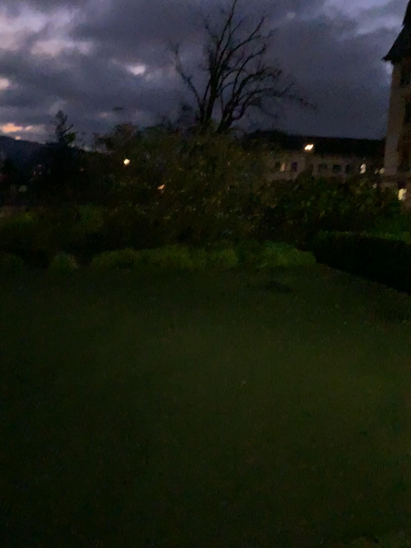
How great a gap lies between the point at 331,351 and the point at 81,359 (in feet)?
7.42

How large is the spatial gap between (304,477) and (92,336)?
255cm

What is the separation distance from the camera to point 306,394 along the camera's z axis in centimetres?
334

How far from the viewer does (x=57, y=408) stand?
9.88 feet

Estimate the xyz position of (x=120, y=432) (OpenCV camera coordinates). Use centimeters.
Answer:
(-51, 99, 275)

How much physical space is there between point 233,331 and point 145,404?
1759 millimetres

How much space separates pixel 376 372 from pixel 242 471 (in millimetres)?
1834

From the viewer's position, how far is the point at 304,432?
9.20ft

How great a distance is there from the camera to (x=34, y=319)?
4691mm

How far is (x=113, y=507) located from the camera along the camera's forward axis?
84.4 inches

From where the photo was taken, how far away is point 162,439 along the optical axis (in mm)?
2695

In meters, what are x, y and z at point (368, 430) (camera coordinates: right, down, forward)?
(1.02, 1.02, 2.86)

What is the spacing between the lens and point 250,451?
2.59 metres

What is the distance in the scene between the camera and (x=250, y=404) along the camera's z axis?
3156 mm

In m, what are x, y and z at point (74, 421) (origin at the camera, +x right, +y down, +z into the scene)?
(-0.81, 0.96, 2.86)

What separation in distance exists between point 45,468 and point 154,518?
68 cm

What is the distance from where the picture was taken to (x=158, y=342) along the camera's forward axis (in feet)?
14.0
